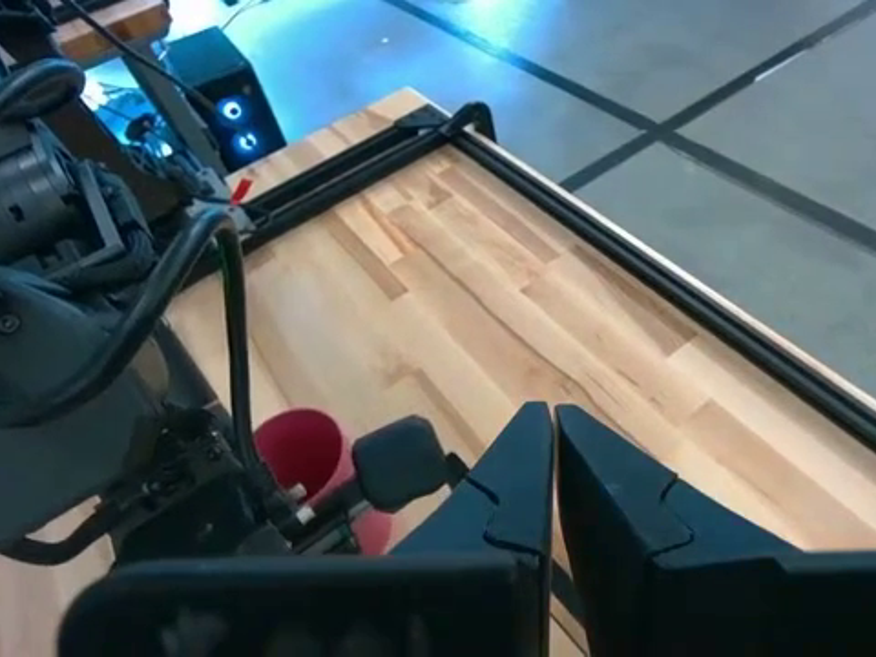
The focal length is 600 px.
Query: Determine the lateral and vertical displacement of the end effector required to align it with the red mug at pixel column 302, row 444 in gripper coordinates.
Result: left 0.158 meters, down 0.173 meters
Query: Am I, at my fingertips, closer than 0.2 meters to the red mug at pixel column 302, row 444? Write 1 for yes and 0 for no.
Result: 0
